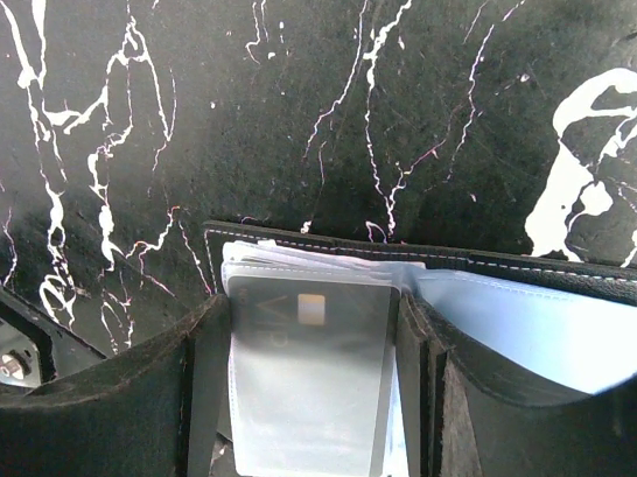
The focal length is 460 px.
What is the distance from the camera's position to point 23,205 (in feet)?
0.775

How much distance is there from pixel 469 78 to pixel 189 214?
0.381 ft

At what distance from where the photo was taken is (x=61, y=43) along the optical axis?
0.181 metres

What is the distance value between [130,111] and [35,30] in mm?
51

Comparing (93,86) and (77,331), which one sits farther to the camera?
(77,331)

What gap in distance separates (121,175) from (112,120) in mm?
22

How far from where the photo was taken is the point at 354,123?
13.7 centimetres

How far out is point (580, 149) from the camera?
0.366 feet

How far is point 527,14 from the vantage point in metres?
0.106

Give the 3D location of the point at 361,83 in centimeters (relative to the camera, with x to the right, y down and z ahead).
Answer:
(1.2, -4.4, 13.2)

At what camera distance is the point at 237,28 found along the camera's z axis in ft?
0.470

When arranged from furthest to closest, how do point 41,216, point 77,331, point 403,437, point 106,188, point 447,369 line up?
point 77,331
point 41,216
point 106,188
point 403,437
point 447,369

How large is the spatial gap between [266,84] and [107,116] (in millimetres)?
76

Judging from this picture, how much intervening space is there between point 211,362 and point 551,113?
105 millimetres

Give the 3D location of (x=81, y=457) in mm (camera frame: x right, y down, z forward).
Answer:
(-29, 27, 56)

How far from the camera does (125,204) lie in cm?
20.0

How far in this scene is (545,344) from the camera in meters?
0.127

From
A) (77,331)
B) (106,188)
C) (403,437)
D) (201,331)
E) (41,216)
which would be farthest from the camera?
(77,331)

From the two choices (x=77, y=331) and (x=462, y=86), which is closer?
(x=462, y=86)

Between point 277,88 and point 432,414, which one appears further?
point 277,88

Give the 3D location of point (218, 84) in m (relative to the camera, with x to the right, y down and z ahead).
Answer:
(-0.033, -0.051, 0.154)

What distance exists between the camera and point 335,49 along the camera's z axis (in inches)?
5.17
